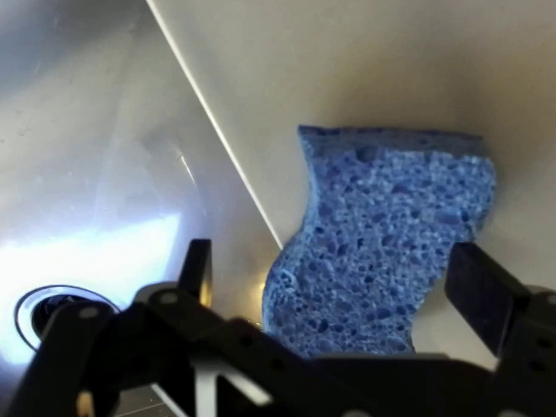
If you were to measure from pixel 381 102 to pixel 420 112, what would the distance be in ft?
0.05

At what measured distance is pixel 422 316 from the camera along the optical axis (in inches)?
8.23

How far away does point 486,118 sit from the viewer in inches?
6.48

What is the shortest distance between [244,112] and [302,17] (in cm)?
3.6

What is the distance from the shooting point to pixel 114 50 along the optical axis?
301 millimetres

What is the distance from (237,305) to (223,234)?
0.09 meters

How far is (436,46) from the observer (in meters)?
0.15

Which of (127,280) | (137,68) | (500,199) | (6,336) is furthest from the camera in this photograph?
(6,336)

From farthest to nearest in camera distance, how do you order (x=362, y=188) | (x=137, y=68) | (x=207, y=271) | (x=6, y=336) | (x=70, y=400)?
(x=6, y=336) > (x=137, y=68) > (x=362, y=188) > (x=207, y=271) > (x=70, y=400)

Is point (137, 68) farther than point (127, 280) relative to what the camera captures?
No

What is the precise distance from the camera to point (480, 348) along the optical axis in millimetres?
223

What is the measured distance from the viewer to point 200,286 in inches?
4.93

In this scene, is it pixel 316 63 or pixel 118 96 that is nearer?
pixel 316 63

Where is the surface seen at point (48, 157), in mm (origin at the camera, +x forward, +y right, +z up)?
(341, -184, 41)

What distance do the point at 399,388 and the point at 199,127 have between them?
0.28 metres

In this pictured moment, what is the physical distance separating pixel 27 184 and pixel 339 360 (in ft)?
1.12

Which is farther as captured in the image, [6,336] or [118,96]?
[6,336]

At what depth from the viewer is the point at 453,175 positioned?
15.8cm

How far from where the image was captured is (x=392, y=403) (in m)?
0.09

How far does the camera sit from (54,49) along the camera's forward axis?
29.8 cm

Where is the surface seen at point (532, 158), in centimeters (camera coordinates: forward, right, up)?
(17.4, 9.5, 1.9)

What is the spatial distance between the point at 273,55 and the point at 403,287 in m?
0.10

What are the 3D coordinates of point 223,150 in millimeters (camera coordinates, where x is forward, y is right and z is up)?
(347, -43, 46)
